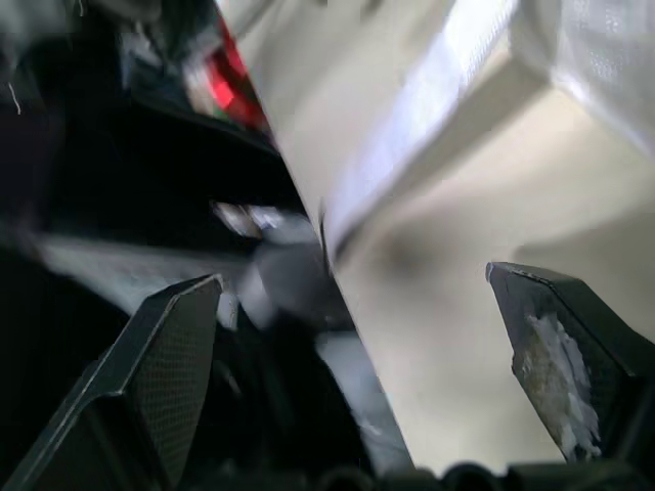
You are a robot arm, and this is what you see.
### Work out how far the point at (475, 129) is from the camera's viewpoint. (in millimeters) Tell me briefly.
In this image, the depth of the point at (475, 129) is roughly 140 mm.

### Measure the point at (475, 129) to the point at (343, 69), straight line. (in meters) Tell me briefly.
Measured point to point, the point at (475, 129) and the point at (343, 69) are 0.091 m apart.

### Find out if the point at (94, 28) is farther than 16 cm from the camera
yes

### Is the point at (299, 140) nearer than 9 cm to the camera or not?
no

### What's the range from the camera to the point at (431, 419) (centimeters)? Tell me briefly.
From the viewpoint of this photo, the point at (431, 419) is 12.5 cm away.

